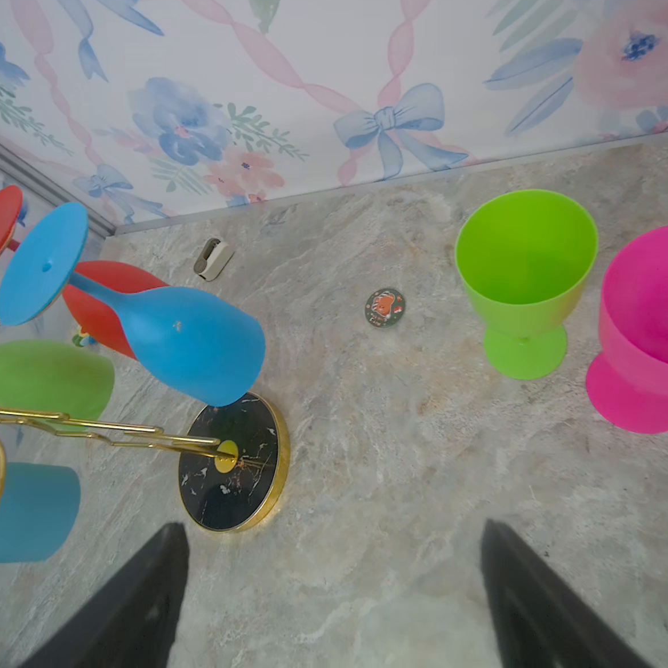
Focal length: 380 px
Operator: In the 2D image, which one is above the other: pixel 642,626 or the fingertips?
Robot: the fingertips
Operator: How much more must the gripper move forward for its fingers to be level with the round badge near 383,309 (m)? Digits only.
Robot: 0.36
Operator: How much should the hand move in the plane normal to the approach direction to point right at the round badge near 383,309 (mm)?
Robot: 65 right / 104 down
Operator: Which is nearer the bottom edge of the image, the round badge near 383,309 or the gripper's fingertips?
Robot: the gripper's fingertips
